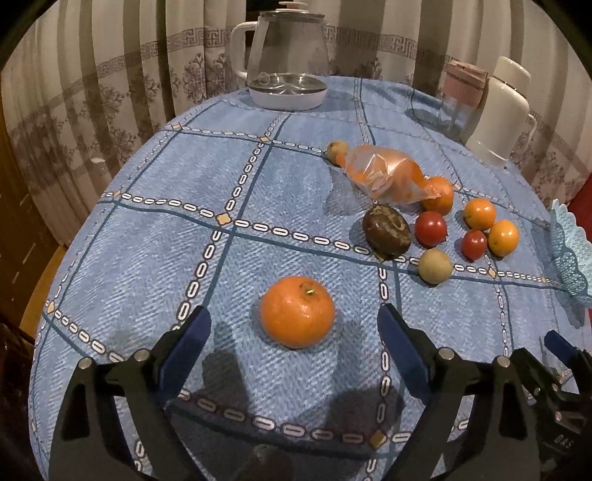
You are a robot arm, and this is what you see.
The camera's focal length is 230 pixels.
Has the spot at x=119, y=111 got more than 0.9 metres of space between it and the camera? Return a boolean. False
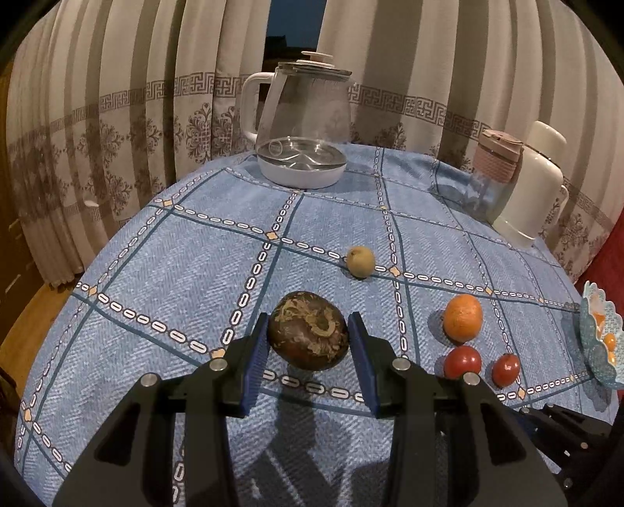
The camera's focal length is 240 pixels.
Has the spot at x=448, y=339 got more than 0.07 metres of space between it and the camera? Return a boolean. True
